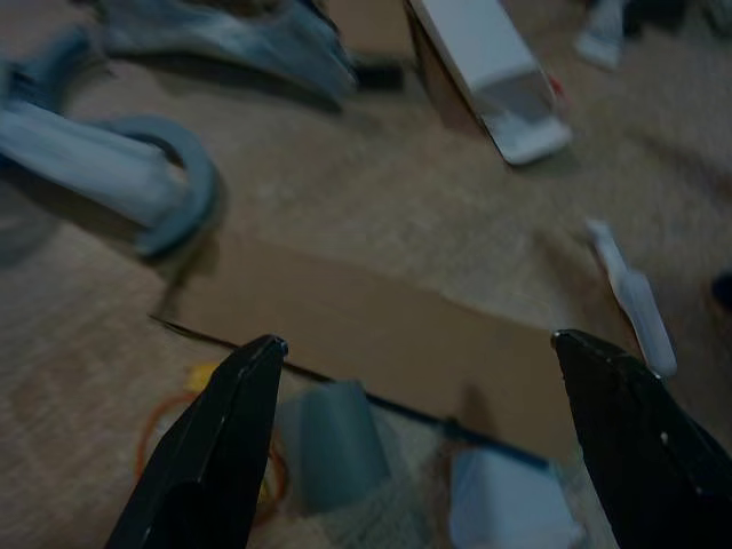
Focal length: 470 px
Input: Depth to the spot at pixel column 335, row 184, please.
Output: About 197 millimetres from the camera.
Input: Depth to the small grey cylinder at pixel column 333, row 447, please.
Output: About 132 millimetres from the camera.
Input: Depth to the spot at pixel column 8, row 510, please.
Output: About 144 millimetres from the camera.
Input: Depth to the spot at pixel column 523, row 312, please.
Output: About 176 millimetres from the camera.
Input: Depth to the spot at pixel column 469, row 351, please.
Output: About 165 millimetres from the camera.
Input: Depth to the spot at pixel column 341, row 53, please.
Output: About 194 millimetres from the camera.
